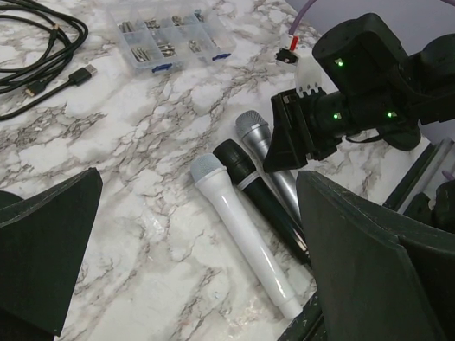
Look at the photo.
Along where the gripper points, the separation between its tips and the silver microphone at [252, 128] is 26 cm.
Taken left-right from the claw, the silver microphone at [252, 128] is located 6 cm right.
